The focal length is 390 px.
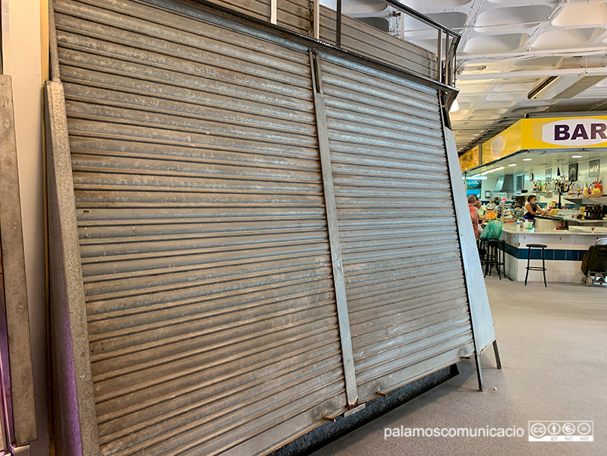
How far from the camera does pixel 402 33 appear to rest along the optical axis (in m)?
3.46

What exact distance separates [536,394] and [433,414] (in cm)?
100

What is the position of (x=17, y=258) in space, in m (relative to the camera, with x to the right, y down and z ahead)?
(-1.12, 0.12, 1.54)

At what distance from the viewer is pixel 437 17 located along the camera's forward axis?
16.8 feet

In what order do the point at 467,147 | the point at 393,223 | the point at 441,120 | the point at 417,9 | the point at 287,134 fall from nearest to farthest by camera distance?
the point at 287,134 → the point at 393,223 → the point at 441,120 → the point at 417,9 → the point at 467,147

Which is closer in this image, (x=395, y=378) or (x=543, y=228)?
(x=395, y=378)

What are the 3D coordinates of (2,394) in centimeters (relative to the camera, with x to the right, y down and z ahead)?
(-116, 64, 152)

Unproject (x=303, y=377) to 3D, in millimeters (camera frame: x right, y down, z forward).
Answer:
(-2, 842, 2225)

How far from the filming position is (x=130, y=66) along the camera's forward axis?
179 cm

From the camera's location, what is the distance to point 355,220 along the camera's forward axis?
2.74 m

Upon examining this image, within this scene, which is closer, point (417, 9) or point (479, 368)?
point (479, 368)

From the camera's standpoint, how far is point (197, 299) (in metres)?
1.89

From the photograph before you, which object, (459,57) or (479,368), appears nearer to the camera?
(479,368)

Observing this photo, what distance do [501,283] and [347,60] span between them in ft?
21.6

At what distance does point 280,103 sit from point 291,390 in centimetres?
165

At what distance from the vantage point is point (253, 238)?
2.15 metres

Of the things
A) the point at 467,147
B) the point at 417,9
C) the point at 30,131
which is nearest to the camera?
the point at 30,131

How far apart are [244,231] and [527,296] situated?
20.8ft

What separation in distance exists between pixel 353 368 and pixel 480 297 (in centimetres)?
178

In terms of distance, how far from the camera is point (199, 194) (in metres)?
1.96

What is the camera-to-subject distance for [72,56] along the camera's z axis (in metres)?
1.65

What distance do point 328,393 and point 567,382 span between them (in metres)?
2.54

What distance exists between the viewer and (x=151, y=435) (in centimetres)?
166
